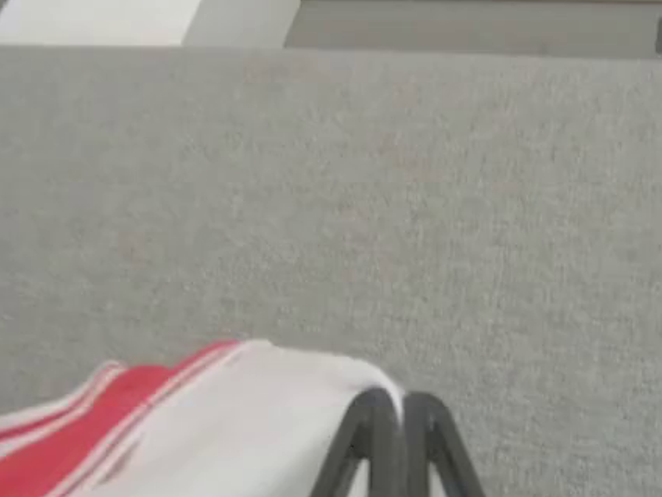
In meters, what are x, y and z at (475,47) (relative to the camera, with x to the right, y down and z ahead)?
(0.155, -0.210, 0.834)

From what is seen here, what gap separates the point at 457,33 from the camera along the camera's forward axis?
849 millimetres

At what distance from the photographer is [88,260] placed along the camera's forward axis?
291 mm

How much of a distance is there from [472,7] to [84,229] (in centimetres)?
67.5

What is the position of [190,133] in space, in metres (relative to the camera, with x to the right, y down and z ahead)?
(-0.057, -0.047, 0.328)

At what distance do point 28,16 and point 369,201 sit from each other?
637 mm

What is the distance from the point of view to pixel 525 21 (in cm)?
84.3

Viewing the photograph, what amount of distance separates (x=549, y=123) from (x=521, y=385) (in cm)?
11.4

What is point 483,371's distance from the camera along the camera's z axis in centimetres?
23.0

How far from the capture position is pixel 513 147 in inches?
11.32

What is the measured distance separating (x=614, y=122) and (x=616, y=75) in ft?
0.102

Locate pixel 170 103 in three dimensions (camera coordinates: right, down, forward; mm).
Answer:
(-68, -61, 344)

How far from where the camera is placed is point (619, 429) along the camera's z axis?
21.0 cm

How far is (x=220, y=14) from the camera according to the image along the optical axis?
778 millimetres

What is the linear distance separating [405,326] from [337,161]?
8.2 centimetres

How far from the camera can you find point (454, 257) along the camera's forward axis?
25.8 centimetres

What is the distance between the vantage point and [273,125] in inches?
12.62
